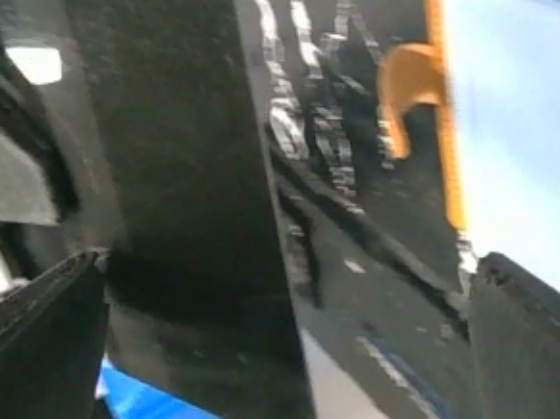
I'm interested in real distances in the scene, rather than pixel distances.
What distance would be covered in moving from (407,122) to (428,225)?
1.82 inches

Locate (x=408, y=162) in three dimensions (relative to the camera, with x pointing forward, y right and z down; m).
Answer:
(0.310, 0.048, -0.018)

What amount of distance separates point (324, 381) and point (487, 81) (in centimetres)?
36.7

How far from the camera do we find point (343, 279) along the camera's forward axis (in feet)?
1.43

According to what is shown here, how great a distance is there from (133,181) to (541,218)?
137 mm

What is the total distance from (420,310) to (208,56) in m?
0.27

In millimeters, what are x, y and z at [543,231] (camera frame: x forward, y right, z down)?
(232, 73, 6)

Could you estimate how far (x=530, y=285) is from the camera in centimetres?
12.2

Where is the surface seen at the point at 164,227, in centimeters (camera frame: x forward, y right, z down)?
(13.2, -1.8, 0.3)

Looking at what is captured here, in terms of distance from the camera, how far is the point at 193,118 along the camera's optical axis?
119 mm

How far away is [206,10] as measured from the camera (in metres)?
0.11

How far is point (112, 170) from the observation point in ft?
0.44

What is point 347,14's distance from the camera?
299mm

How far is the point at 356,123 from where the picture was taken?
0.34m

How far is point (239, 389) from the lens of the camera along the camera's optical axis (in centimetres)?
14.1

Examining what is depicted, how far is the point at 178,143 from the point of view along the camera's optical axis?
0.12 meters

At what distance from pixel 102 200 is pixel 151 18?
1.44 inches
